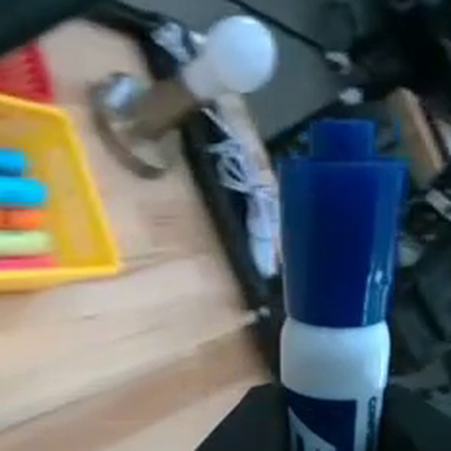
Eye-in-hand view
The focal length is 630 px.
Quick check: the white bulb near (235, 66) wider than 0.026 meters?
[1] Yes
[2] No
1
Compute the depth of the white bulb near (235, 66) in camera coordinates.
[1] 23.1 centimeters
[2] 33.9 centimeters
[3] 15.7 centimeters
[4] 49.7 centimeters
4
